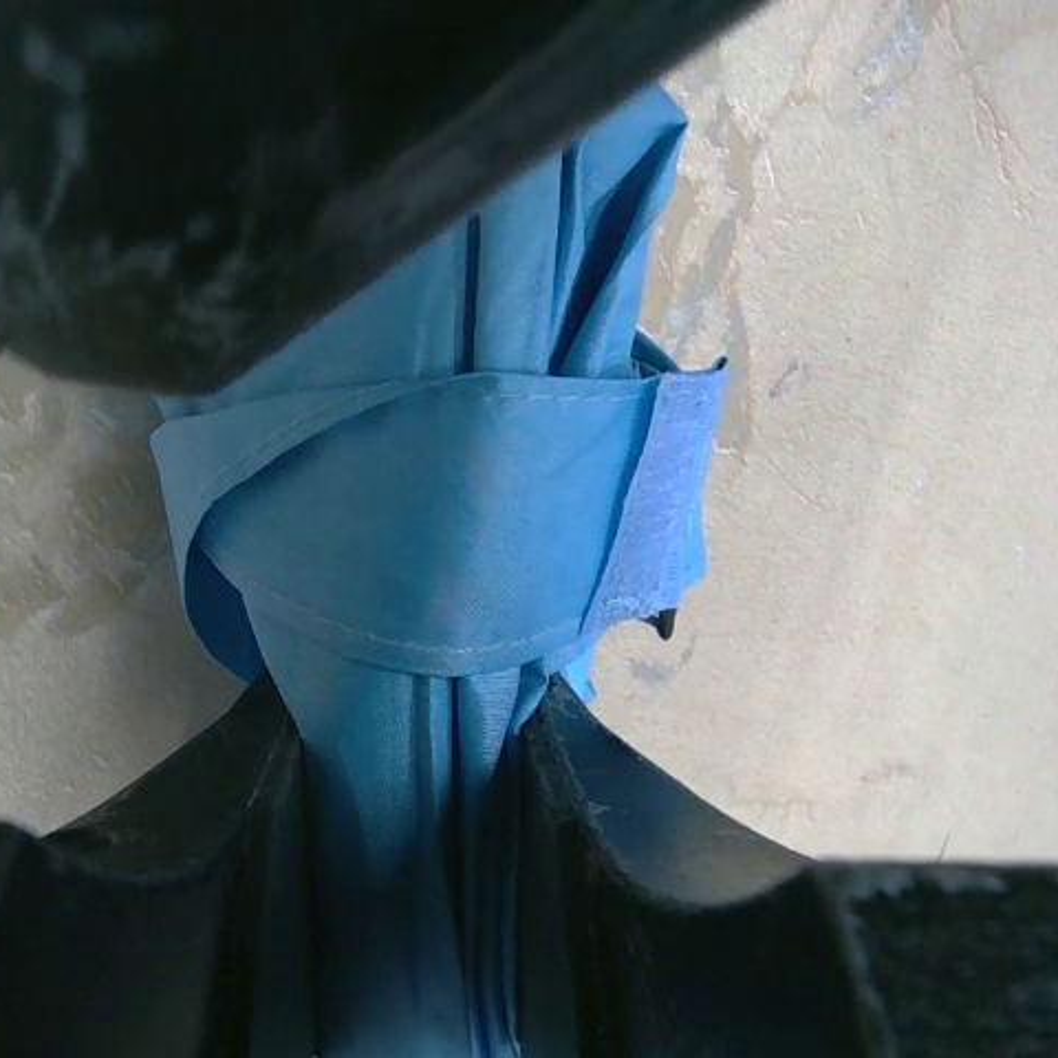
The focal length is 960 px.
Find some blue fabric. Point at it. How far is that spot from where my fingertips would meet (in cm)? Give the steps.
Where the fingertips would meet: at (419, 712), depth ≈ 14.8 cm
Blue fabric: at (435, 483), depth ≈ 9.1 cm
Ahead = object depth - fingertip depth = 9.1 - 14.8 = -5.7 cm
Right of the fingertips ≈ 0.2 cm
Down from the fingertips ≈ -3.2 cm
Total distance = √(ahead² + right² + down²) = √((-5.7)² + 0.2² + (-3.2)²) = 6.5 cm
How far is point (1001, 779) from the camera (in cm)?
31.3
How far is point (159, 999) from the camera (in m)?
0.06
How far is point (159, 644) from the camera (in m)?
0.16
